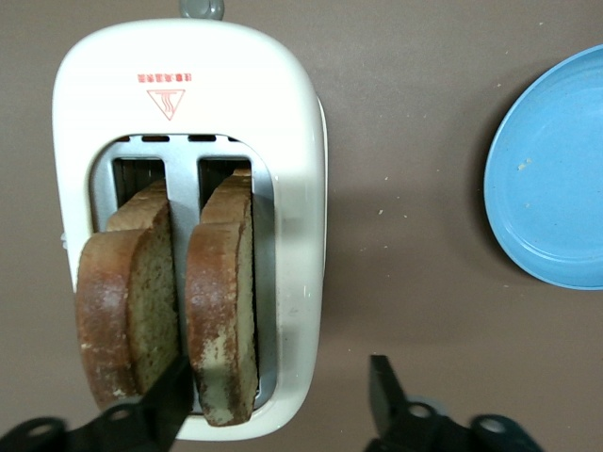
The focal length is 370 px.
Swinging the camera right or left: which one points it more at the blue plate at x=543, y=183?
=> Right
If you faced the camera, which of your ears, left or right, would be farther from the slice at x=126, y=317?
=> Left
